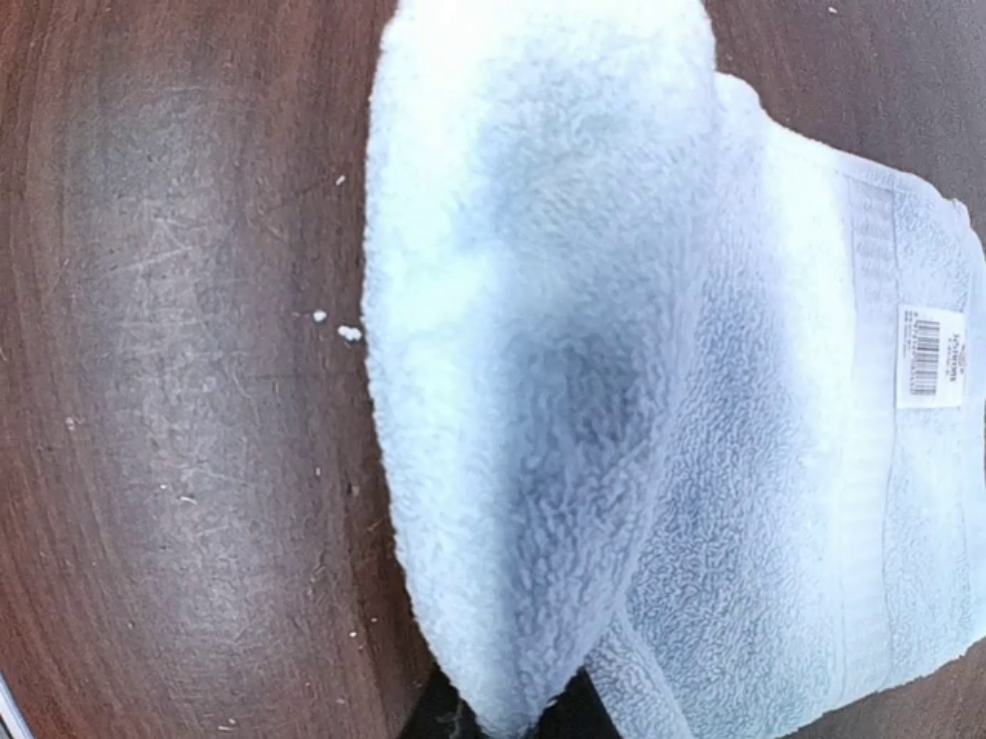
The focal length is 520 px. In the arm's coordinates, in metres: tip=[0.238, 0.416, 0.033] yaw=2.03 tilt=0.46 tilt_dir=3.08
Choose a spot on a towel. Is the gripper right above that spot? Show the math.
Towel: pixel (663, 478)
Going straight down, the gripper lands at: (487, 602)
Error right in the picture ~ 0.036 m
Error up in the picture ~ 0.030 m
Picture right, in the arm's axes = (cos(yaw), sin(yaw)) = (cos(2.03), sin(2.03)) = (-0.443, 0.896)
Picture up, in the arm's axes = (-sin(yaw), cos(yaw)) = (-0.896, -0.443)
Move = error right * picture right + error up * picture up = 0.036 * (-0.443, 0.896) + 0.030 * (-0.896, -0.443) = (-0.043, 0.019) m
New position = tip + move = (0.238, 0.416) + (-0.043, 0.019) = (0.195, 0.435) m
Length of the move = sqrt((-0.043)**2 + 0.019**2) = 0.047 m
Lined up (within 0.02 m)? 0.047 >= 0.02, so no
